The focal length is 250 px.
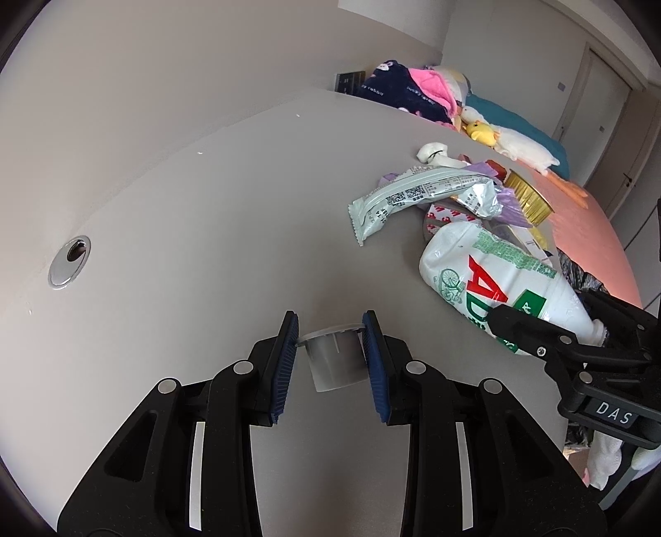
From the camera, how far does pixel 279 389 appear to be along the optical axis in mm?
75

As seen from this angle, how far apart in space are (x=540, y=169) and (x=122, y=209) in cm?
194.4

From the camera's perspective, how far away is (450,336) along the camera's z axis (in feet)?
0.509

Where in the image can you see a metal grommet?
[70,260]

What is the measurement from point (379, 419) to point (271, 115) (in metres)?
0.420

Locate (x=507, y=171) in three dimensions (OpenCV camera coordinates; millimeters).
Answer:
(313, -164, 355)

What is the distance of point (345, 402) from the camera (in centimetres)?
12.4

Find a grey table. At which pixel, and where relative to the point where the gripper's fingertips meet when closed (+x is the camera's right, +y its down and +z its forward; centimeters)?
(206, 198), offset (-11.7, -9.6, 8.2)

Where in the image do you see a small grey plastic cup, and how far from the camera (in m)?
(334, 362), 0.099 m

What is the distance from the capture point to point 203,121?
273 mm

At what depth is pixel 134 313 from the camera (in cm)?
13.5

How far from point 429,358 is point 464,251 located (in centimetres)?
7.0

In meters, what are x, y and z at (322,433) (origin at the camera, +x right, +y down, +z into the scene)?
(-0.005, 0.088, 0.112)

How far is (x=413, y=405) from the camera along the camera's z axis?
0.066 m

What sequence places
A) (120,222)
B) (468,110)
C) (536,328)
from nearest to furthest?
(536,328) < (120,222) < (468,110)

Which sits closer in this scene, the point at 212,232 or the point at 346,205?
the point at 212,232

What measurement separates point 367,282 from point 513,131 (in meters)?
1.790

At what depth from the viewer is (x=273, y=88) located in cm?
35.5

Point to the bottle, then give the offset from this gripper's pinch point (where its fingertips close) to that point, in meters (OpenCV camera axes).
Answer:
(488,269), offset (0.092, -0.032, 0.000)

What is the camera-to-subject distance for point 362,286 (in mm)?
173

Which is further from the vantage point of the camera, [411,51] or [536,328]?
[411,51]
